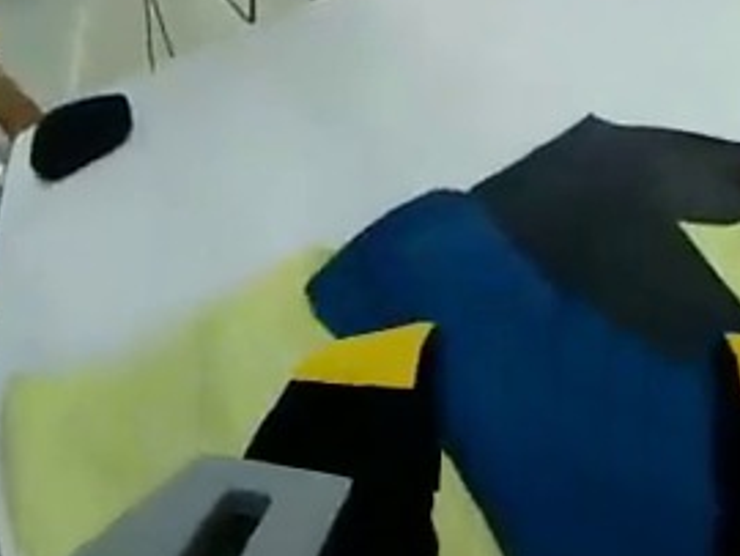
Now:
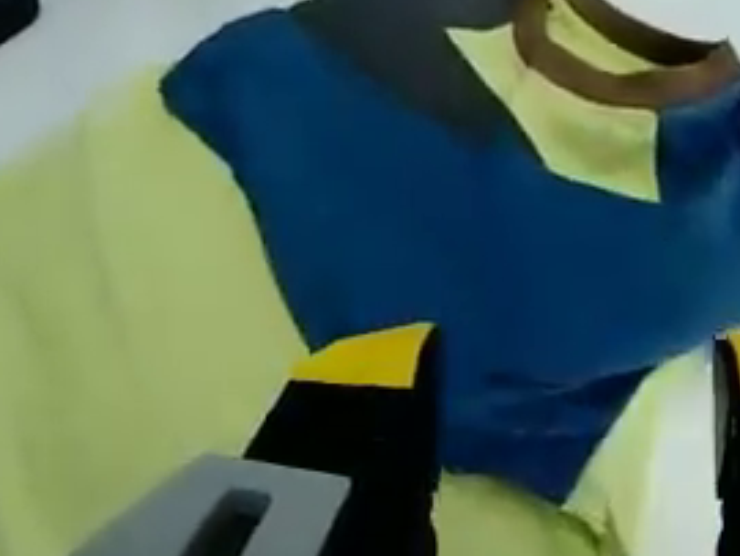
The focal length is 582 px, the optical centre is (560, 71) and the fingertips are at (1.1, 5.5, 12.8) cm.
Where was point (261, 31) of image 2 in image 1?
[441, 223]
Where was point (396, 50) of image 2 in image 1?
[623, 254]
